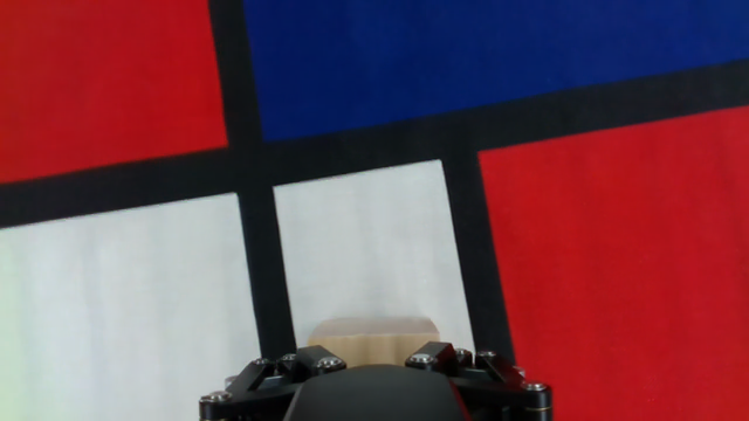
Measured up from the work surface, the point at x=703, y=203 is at 0 mm.
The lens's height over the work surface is 301 mm.
